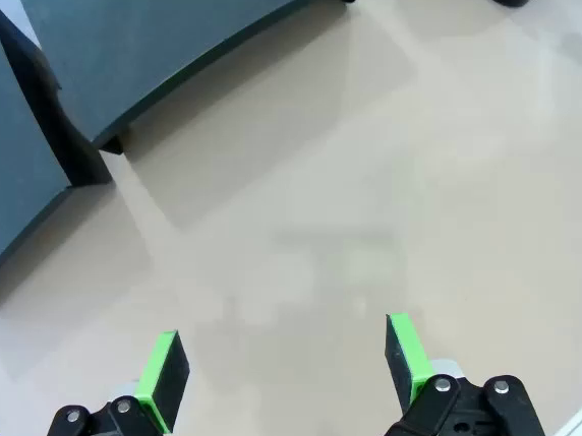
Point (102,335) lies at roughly 10.2 in from the camera.
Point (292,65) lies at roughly 10.5 in from the camera.
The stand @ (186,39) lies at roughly 7.9 in from the camera.
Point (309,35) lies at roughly 10.5 in from the camera.
